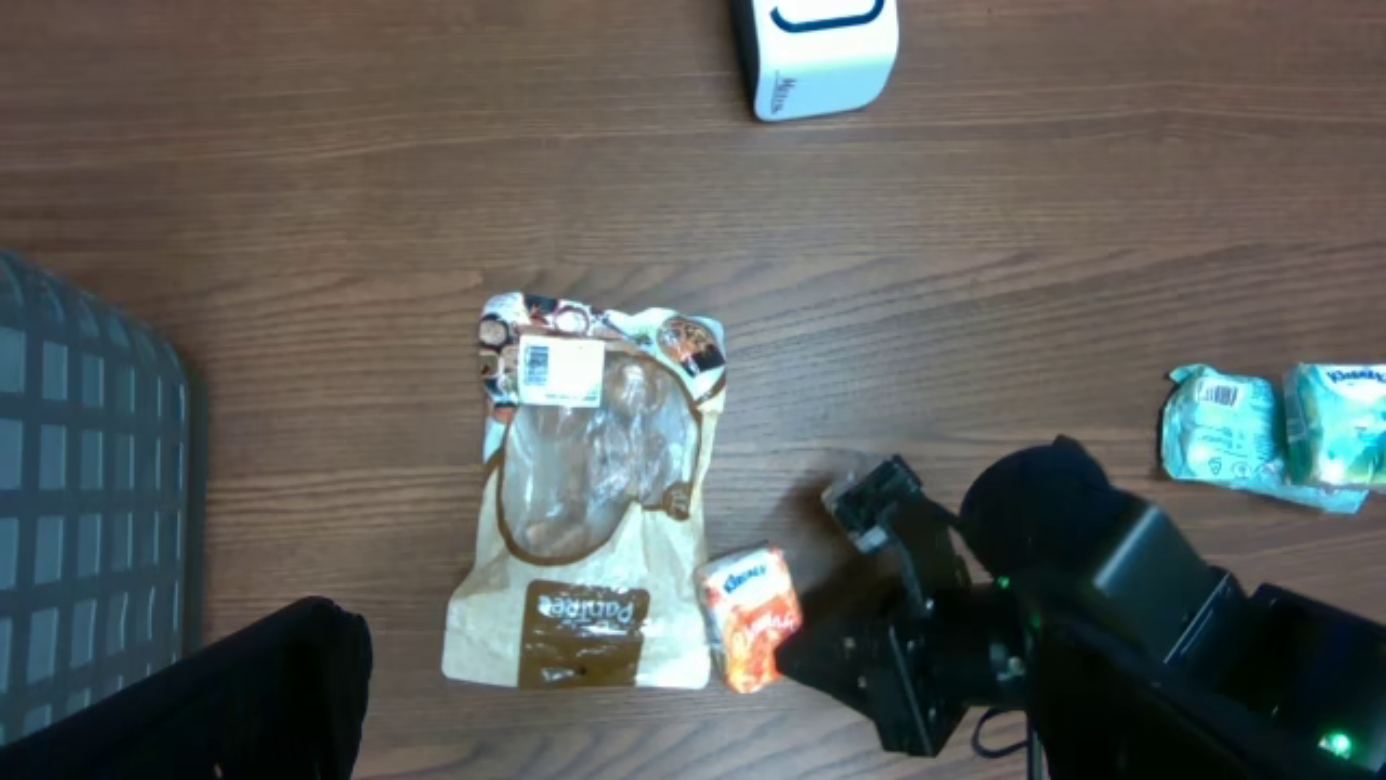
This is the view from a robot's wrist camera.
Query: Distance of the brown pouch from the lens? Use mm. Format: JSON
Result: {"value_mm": 419}
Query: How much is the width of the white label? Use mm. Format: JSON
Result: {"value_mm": 50}
